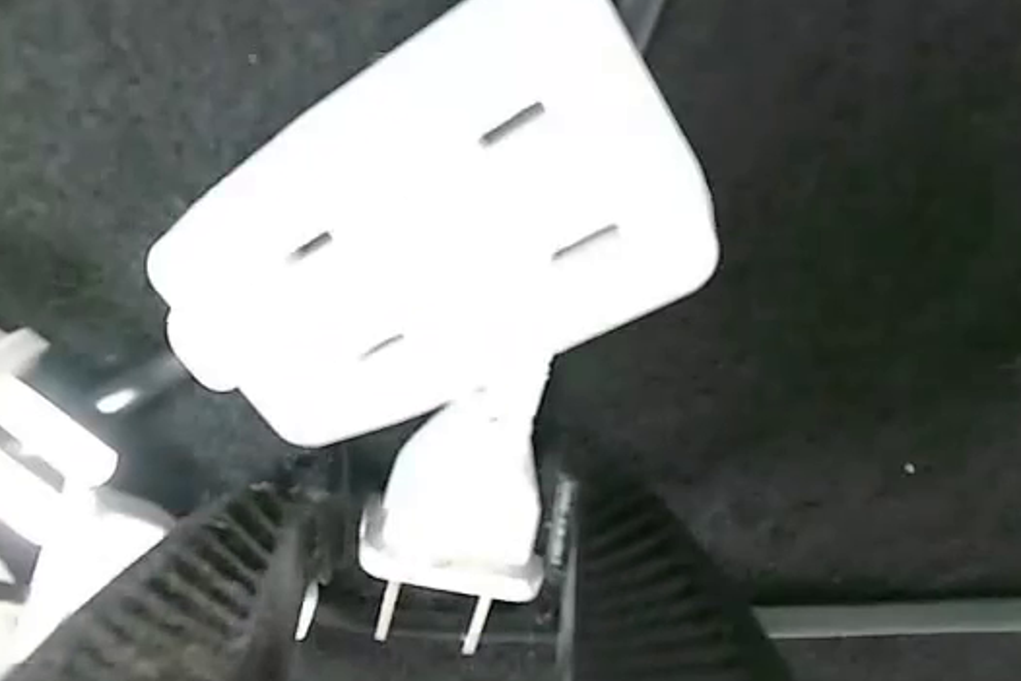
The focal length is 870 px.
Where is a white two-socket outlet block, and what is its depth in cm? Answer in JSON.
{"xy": [492, 198], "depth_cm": 7.8}
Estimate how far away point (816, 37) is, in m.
0.09
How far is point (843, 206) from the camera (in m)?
0.10
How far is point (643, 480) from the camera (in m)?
0.12
